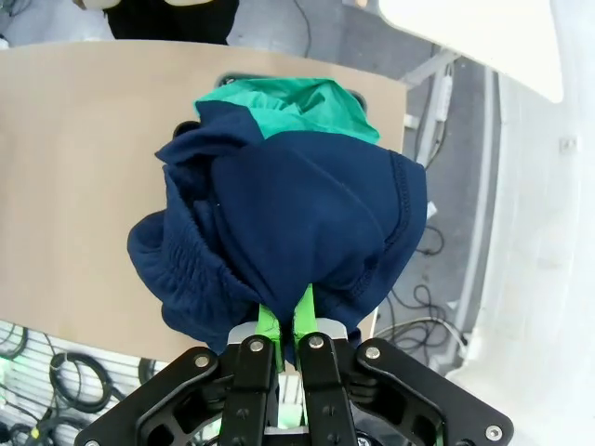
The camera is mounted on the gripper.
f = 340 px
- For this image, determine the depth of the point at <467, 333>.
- Its depth is about 1.600 m.
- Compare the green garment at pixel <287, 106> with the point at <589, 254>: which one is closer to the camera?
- That would be the green garment at pixel <287, 106>.
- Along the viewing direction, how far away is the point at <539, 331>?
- I'd say 1.138 m.
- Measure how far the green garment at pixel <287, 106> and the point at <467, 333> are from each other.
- I get 1.647 m.
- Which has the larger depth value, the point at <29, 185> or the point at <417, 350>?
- The point at <417, 350>, by depth.
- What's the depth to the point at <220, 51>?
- Estimated at 0.548 m.
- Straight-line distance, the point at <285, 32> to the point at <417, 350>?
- About 1.724 m apart.
